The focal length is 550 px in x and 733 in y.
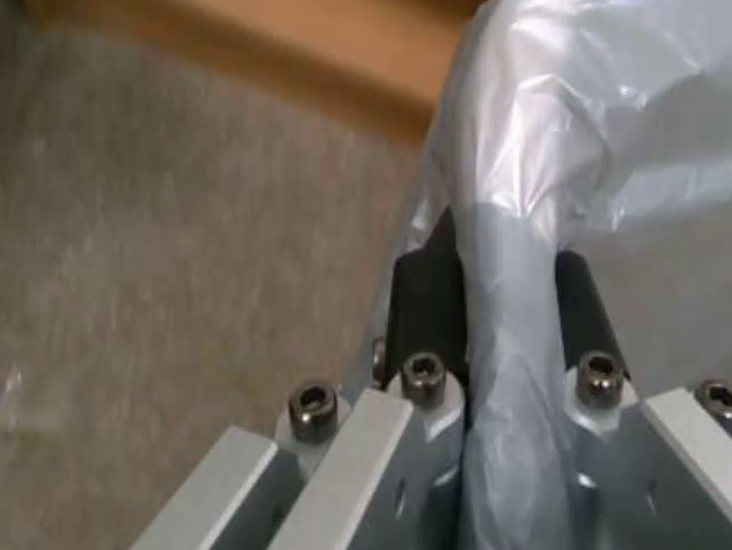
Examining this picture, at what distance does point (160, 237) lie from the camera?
0.428 metres

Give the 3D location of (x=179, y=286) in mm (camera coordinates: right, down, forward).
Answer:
(-134, 5, 420)

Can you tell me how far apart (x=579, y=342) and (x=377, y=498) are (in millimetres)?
50

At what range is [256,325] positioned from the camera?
424mm

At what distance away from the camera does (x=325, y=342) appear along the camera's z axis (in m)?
0.432

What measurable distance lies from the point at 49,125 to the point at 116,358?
0.149 metres

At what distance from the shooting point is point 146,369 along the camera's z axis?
0.397m

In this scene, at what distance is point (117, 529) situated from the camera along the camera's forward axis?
363mm

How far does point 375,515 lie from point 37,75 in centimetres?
46.8

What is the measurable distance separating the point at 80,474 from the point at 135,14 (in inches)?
10.20

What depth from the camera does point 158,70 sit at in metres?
0.465

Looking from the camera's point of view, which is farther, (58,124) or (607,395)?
(58,124)

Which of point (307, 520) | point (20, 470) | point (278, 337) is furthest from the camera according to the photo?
point (278, 337)

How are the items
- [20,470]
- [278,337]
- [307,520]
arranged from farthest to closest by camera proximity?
[278,337], [20,470], [307,520]

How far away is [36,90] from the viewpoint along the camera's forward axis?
442 millimetres

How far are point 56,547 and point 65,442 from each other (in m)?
0.047

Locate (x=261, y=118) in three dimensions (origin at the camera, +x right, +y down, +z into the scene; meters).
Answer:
(-0.088, -0.101, 0.479)

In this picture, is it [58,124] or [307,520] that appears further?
[58,124]

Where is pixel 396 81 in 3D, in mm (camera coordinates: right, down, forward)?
(26, -121, 454)

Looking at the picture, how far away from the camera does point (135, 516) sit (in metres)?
0.368

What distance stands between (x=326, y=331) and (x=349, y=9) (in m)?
0.205

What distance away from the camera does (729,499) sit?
6.6 centimetres
